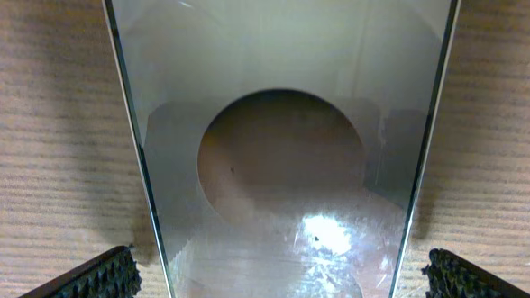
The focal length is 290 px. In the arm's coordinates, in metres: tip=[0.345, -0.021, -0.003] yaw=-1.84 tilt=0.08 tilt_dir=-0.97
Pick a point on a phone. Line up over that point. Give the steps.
Phone: at (287, 162)
Spot straight below the gripper: (285, 255)
Gap right in the image ≈ 0.001 m
Gap up in the image ≈ 0.034 m
Image right, in the arm's axes = (cos(yaw), sin(yaw)) = (cos(-1.84), sin(-1.84)) = (-0.266, -0.964)
Image up, in the arm's axes = (-sin(yaw), cos(yaw)) = (0.964, -0.266)
Move = gap right * image right + gap up * image up = 0.001 * (-0.266, -0.964) + 0.034 * (0.964, -0.266) = (0.033, -0.010) m
Goal = tip + move = (0.345, -0.021) + (0.033, -0.010) = (0.378, -0.031) m
Distance to move = sqrt(0.033^2 + (-0.010)^2) = 0.034 m
Lined up to begin with (within 0.02 m)? 0.034 >= 0.02, so no
